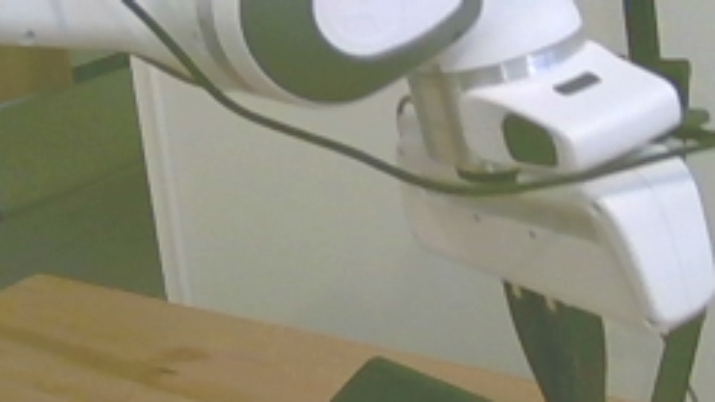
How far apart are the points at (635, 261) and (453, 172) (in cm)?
13.2
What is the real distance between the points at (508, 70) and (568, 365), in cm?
16.7
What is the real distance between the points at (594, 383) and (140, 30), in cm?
29.6
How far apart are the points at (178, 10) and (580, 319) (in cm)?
25.3
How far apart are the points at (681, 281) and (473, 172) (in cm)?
11.1
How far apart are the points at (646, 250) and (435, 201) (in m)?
0.159
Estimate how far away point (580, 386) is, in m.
0.585
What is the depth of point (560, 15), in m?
0.520
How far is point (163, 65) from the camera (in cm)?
58.2
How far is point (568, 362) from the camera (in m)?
0.579
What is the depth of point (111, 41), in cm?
56.4
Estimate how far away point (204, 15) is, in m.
0.508
